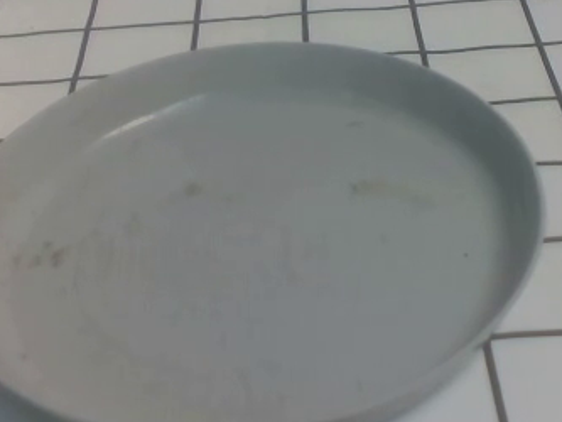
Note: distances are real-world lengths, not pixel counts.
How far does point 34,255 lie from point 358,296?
0.11 metres

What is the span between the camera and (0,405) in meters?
0.29

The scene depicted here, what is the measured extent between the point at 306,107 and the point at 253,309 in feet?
0.35

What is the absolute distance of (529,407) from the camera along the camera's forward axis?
0.28m

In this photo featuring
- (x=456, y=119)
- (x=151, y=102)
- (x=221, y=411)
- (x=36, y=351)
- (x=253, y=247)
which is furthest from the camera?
(x=151, y=102)

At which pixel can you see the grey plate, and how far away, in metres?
(243,243), 0.337 metres

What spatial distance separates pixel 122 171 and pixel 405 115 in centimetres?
10.6

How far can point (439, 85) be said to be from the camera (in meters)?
0.37

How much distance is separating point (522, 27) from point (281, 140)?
0.413 ft

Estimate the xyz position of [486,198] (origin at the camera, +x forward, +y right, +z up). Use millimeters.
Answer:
(339, 69, 4)

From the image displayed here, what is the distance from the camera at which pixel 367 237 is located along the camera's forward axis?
0.33m

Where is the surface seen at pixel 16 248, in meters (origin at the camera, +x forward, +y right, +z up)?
(0.344, -0.087, -0.013)

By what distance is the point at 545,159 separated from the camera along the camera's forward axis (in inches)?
14.12

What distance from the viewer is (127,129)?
1.276 feet

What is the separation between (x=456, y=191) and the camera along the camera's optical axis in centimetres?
34.4

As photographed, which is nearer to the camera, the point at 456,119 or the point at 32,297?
the point at 32,297

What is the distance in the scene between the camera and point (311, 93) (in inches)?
15.50

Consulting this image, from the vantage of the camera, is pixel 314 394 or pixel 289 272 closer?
pixel 314 394
